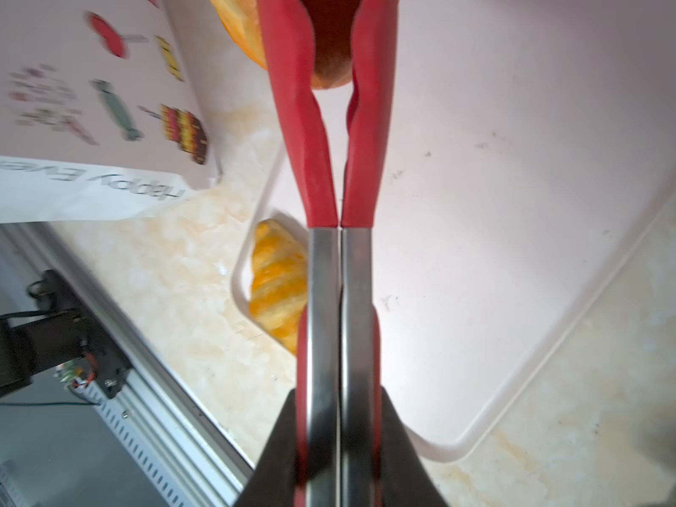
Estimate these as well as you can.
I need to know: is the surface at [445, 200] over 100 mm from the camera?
Yes.
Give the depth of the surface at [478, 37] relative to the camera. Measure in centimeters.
21.4 cm.
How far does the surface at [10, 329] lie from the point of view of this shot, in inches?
13.0 in.
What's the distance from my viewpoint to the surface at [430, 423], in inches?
10.2 in.
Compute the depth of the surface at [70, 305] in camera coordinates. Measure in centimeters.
40.7 cm.
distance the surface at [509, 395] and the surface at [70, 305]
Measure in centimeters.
55.7 cm.
